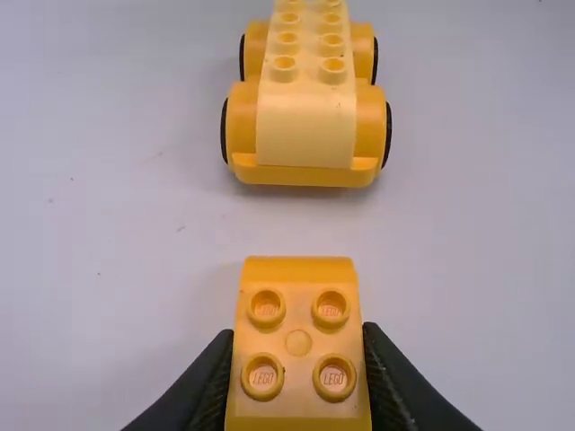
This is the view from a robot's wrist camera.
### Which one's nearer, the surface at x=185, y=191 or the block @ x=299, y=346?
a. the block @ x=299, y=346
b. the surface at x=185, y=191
a.

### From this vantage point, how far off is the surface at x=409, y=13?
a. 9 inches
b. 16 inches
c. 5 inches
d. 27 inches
a.

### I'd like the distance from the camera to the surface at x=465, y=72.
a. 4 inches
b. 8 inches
b.

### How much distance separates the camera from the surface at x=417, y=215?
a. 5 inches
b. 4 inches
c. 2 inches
a.

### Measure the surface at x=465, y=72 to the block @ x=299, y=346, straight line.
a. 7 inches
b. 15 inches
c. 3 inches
a.

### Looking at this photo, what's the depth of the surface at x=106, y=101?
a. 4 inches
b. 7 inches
b.

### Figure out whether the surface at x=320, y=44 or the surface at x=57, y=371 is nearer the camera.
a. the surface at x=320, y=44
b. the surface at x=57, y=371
b.

